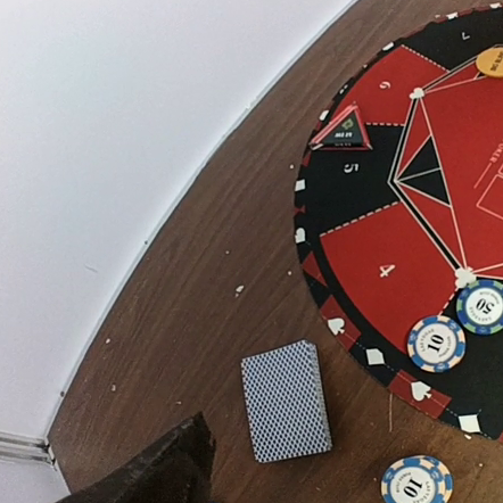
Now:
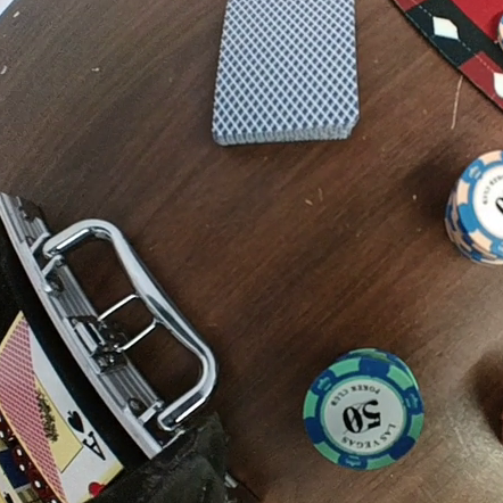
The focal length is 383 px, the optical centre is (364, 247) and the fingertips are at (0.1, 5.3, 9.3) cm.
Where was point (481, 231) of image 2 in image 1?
out of view
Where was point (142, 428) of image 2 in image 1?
out of view
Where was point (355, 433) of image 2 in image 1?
out of view
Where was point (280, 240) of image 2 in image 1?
out of view
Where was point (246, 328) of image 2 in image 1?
out of view
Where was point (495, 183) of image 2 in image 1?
[402, 479]
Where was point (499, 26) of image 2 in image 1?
[407, 346]
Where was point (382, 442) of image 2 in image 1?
out of view
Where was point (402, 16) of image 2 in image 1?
[347, 354]
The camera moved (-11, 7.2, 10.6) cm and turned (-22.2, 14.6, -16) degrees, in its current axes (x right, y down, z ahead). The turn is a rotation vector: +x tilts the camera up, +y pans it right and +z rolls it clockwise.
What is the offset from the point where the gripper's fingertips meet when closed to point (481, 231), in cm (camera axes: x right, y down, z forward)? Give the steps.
Same point in image 1: out of view, so can't triangulate
Depth by eye ≈ 13.1 cm
Right of the camera = (x - centre x) * depth / focal length = (481 - 364) * 13.1 / 383 = 4.0 cm
Down from the camera = (y - centre y) * depth / focal length = (231 - 247) * 13.1 / 383 = -0.5 cm
Offset = (right, down, depth) - fingertips = (4.0, -0.5, 13.1) - (0.1, 5.3, 9.3) = (3.9, -5.8, 3.8) cm
Between the fingers? no
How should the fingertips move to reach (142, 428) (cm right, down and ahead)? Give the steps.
Same point in image 1: out of view, so can't triangulate
Depth by eye ≈ 12.0 cm
Right of the camera ≈ -8.6 cm
Down from the camera ≈ 7.0 cm
Offset = (right, down, depth) - fingertips = (-8.6, 7.0, 12.0) - (0.1, 5.3, 9.3) = (-8.7, 1.7, 2.7) cm
Between the fingers? no
